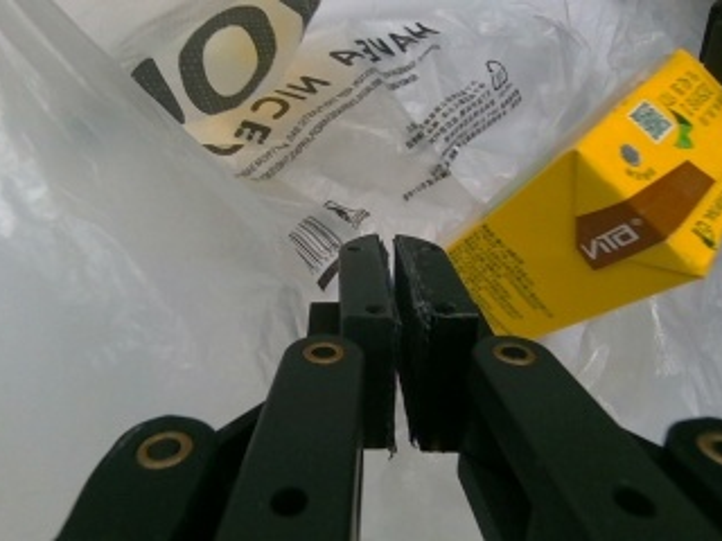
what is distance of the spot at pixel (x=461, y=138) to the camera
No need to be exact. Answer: ~244 mm
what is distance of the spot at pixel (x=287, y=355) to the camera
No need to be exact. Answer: ~74 mm
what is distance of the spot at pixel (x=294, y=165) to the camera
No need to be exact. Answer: ~211 mm
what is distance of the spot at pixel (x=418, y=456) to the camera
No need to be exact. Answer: ~186 mm
